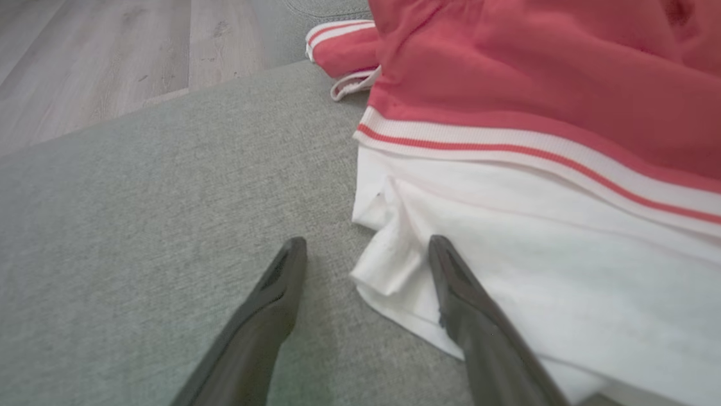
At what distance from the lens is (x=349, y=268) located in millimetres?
101

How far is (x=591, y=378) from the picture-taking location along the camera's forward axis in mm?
72

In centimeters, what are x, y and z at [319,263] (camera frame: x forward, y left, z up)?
(10.4, 1.4, -2.0)

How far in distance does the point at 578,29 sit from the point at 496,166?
49mm

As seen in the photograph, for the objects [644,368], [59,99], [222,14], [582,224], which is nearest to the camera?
[644,368]

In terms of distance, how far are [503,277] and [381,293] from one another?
0.04 meters

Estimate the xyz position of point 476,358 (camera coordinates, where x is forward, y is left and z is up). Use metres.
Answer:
(0.070, -0.027, -0.036)

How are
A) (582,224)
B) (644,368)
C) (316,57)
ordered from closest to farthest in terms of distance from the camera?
(644,368), (582,224), (316,57)

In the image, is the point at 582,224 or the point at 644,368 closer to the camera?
the point at 644,368

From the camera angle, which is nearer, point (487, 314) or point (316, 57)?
point (487, 314)

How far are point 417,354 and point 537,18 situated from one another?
10.9 cm

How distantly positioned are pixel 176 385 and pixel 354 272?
2.33 inches

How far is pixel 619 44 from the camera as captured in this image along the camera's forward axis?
9.8 cm

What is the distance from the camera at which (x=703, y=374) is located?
0.07 metres

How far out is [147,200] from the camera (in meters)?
0.14

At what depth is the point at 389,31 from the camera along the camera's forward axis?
123 mm

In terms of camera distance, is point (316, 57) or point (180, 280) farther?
point (316, 57)

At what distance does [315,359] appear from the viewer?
85 millimetres

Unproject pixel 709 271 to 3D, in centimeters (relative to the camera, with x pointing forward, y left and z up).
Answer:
(7.8, -9.5, -1.8)

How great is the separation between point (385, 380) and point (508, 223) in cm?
5.9

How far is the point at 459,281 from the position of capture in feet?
0.27

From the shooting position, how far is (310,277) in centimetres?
10.0

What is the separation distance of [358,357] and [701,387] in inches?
3.24
